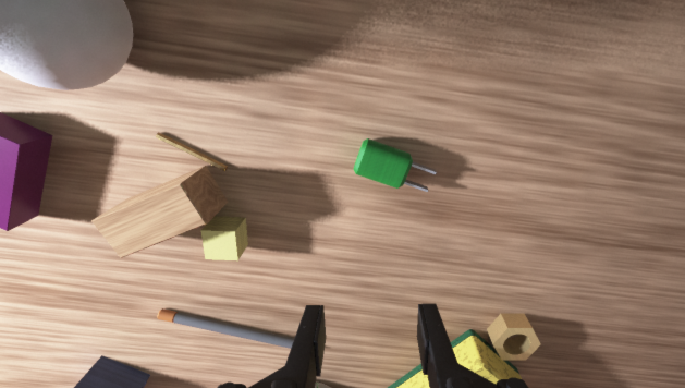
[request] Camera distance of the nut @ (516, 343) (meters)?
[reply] The nut @ (516, 343) sits about 0.280 m away.
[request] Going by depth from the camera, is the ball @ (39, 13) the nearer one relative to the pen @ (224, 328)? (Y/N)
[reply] Y
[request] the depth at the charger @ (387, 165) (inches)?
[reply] 8.9 in.
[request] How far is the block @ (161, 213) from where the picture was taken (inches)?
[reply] That's 9.0 in.
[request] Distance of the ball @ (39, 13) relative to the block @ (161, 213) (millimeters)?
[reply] I get 107 mm.
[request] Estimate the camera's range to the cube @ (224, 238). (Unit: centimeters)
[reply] Estimated at 24.7 cm.
